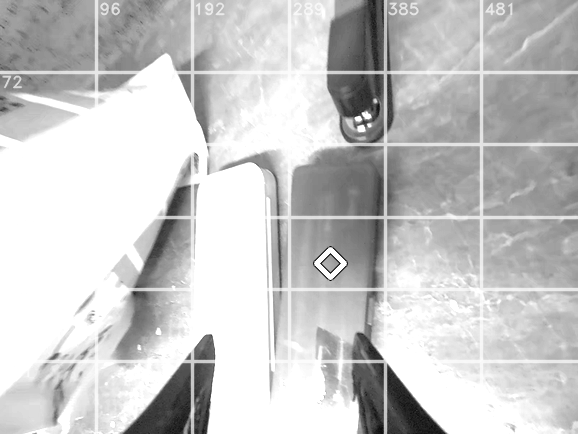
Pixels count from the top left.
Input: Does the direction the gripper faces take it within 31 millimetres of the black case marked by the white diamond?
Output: no
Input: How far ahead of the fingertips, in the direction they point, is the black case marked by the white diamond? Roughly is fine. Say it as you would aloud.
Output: eighty-six millimetres
